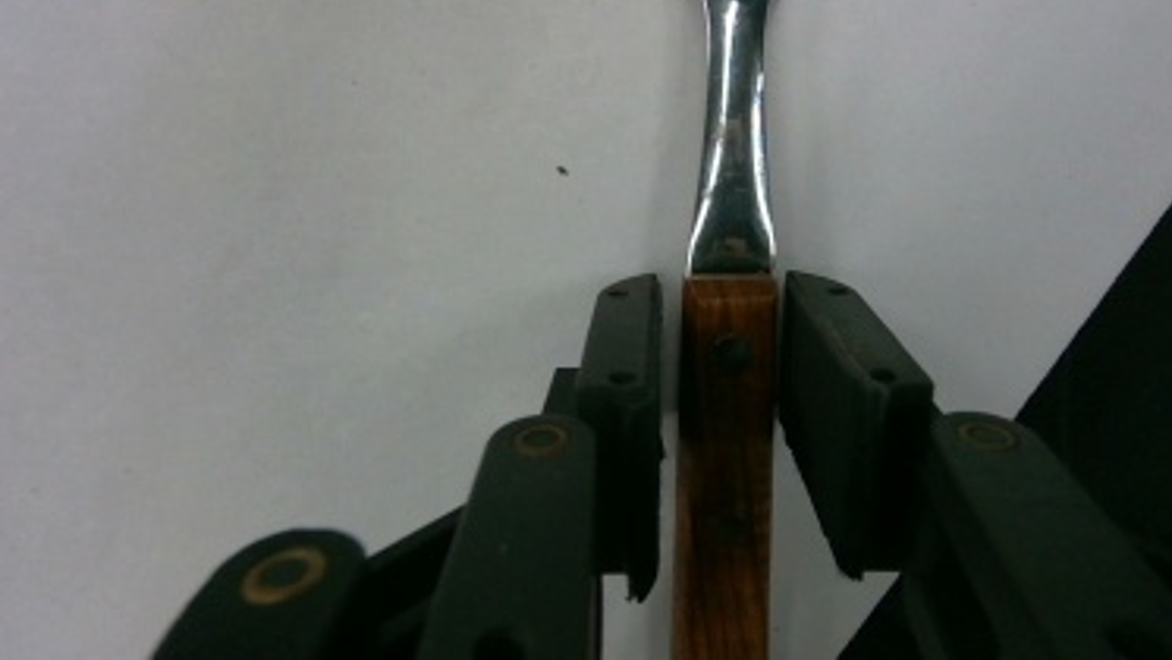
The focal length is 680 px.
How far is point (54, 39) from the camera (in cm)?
10.2
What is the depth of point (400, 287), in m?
0.108
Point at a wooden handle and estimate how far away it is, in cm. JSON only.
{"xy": [727, 337], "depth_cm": 9.0}
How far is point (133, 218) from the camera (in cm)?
10.6
